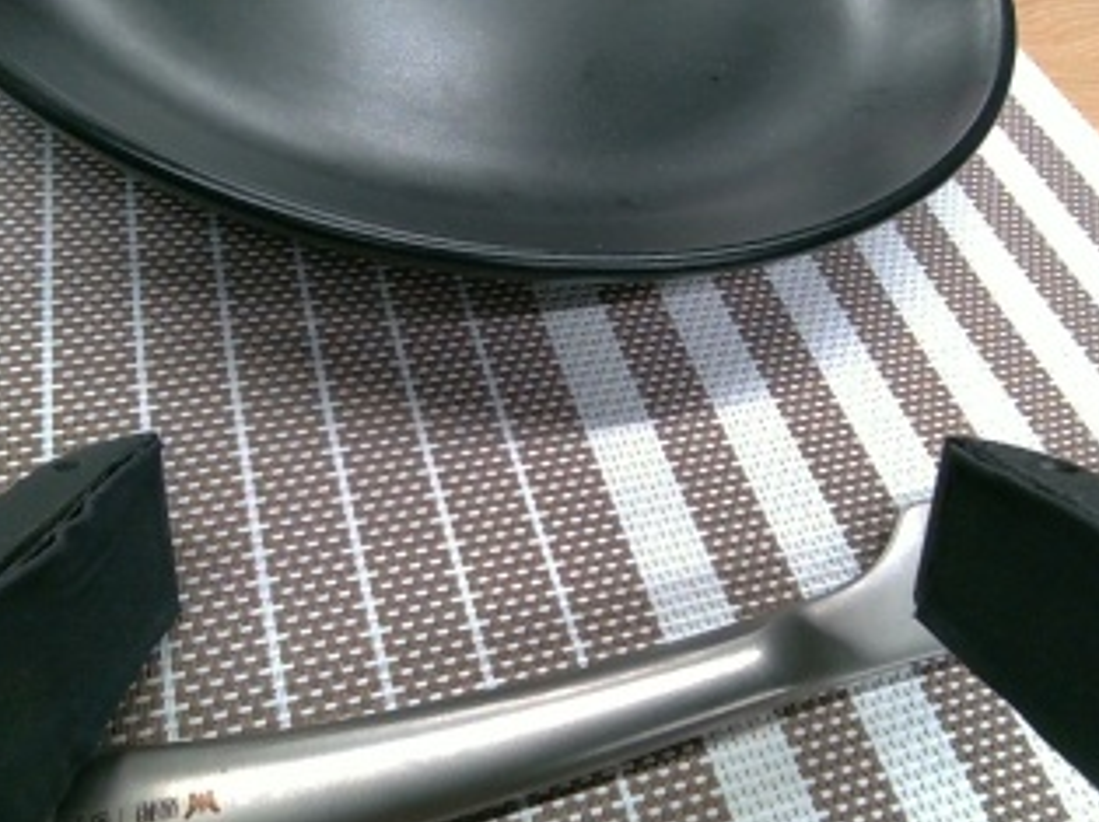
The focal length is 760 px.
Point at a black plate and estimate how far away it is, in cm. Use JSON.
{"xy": [488, 117], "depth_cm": 14.0}
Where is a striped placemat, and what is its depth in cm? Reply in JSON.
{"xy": [404, 431], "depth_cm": 11.3}
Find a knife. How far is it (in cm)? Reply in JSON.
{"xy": [523, 732], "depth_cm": 9.0}
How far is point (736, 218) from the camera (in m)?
0.116
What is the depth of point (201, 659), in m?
0.093
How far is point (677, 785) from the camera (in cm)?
9.4
